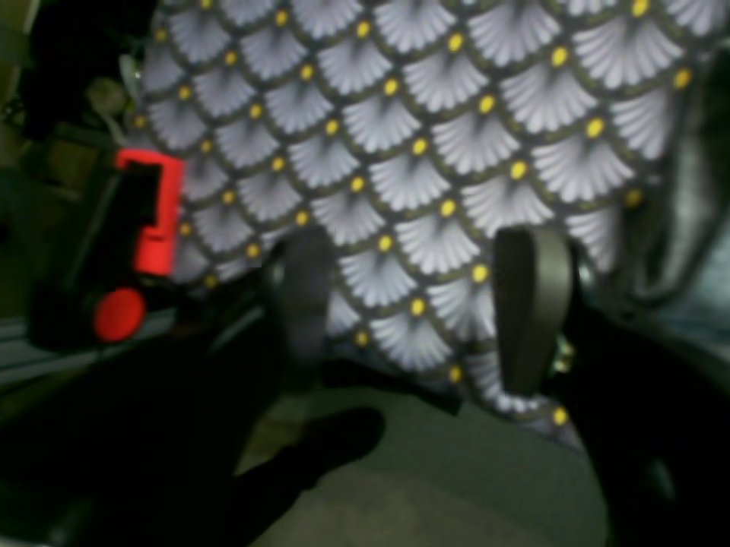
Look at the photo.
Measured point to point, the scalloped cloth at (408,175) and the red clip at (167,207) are 11.7cm apart.
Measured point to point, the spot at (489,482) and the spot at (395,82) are 103.7cm apart.
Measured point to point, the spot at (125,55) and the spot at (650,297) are 98.1cm apart.
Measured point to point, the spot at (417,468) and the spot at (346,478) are 20.9cm apart.
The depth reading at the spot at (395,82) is 16.4cm.
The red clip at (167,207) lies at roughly 20.6cm from the camera.
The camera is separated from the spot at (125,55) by 83.0cm.
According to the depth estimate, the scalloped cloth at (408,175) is 16.2cm from the camera.
